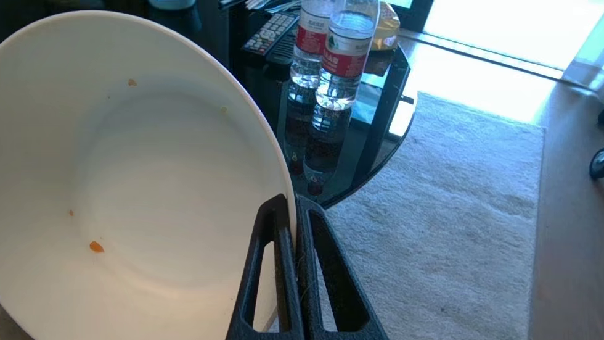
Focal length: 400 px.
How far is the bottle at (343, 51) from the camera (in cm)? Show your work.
True size ≈ 5.9 cm
Opposite edges: (325, 47), (366, 56)
Size in the image = √((366 − 325)² + (56 − 47)²) = 42 px
Depth = focal length × true size / size in the image = 400 × 5.9 / 42 = 56.2 cm
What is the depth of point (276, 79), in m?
0.697
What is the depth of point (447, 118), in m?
1.394
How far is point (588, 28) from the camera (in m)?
1.666
